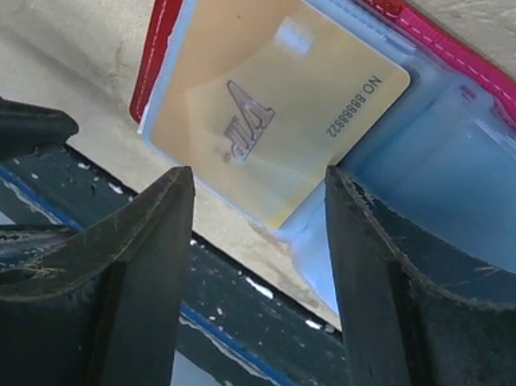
Panning which way, right or left, would be a mistake if you want the card holder located at column 467, row 157 centred in the shot?
a: right b: left
b
Rotate the picture 90 degrees anticlockwise: which edge, top or bottom, is the card holder located at column 467, row 157 now closer to?
a: bottom b: top
b
